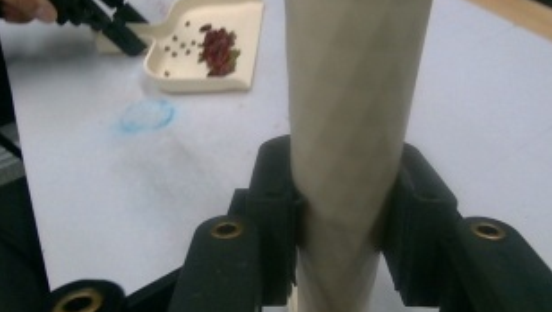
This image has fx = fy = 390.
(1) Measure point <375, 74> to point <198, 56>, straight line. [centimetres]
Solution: 37.9 centimetres.
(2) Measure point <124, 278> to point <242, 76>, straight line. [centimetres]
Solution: 21.3 centimetres.
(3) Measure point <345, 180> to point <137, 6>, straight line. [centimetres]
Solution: 51.1 centimetres.
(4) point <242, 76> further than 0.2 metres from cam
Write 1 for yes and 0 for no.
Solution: 1
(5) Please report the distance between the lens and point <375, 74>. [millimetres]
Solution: 66 millimetres.
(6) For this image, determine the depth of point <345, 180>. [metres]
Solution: 0.079 metres.
